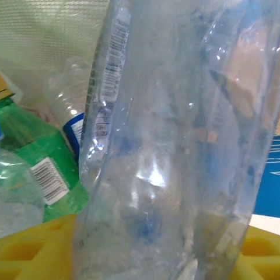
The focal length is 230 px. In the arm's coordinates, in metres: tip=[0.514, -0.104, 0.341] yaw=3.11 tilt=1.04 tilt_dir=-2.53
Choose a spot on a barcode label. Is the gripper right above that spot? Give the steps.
Barcode label: pixel (51, 181)
Where the gripper would land: (31, 203)
Error right in the image ≈ 0.013 m
Error up in the image ≈ 0.013 m
Image right, in the arm's axes = (cos(yaw), sin(yaw)) = (cos(3.11), sin(3.11)) = (-1.000, 0.032)
Image up, in the arm's axes = (-sin(yaw), cos(yaw)) = (-0.032, -1.000)
Move = error right × image right + error up × image up = 0.013 × (-1.000, 0.032) + 0.013 × (-0.032, -1.000) = (-0.013, -0.013) m
Target = tip + move = (0.514, -0.104) + (-0.013, -0.013) = (0.501, -0.117) m
Length of the move = √((-0.013)² + (-0.013)²) = 0.018 m
Lined up (within 0.02 m)? 0.018 < 0.02, so yes
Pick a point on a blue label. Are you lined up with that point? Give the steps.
Blue label: pixel (73, 125)
Where the gripper would land: (31, 203)
Error right in the image ≈ 0.027 m
Error up in the image ≈ 0.053 m
Image right, in the arm's axes = (cos(yaw), sin(yaw)) = (cos(3.11), sin(3.11)) = (-1.000, 0.032)
Image up, in the arm's axes = (-sin(yaw), cos(yaw)) = (-0.032, -1.000)
Move = error right × image right + error up × image up = 0.027 × (-1.000, 0.032) + 0.053 × (-0.032, -1.000) = (-0.029, -0.052) m
Target = tip + move = (0.514, -0.104) + (-0.029, -0.052) = (0.485, -0.156) m
Length of the move = √((-0.029)² + (-0.052)²) = 0.060 m
Lined up (within 0.02 m)? 0.060 ≥ 0.02, so no
